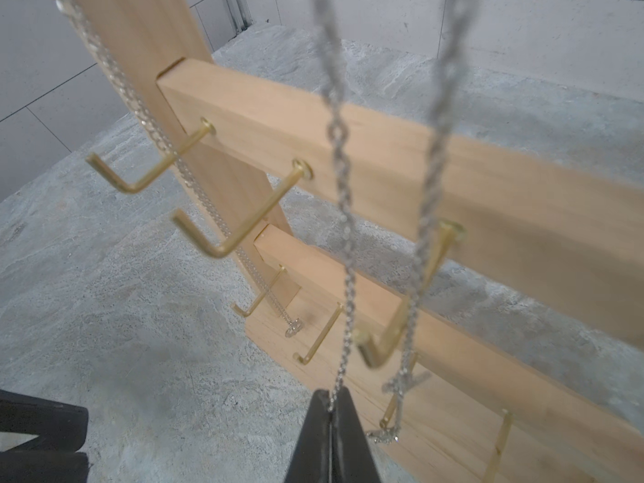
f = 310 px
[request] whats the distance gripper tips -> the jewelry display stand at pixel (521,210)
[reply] approx. 75 millimeters
